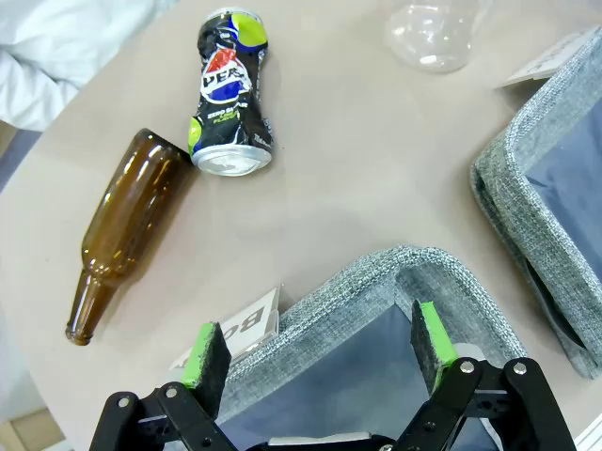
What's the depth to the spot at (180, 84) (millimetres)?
Approximately 285 millimetres

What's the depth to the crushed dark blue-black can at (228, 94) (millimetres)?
Approximately 223 millimetres

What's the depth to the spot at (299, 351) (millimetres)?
Approximately 237 millimetres

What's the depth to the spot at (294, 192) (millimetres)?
Approximately 257 millimetres

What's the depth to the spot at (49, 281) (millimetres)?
Approximately 293 millimetres

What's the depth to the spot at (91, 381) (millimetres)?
Approximately 275 millimetres

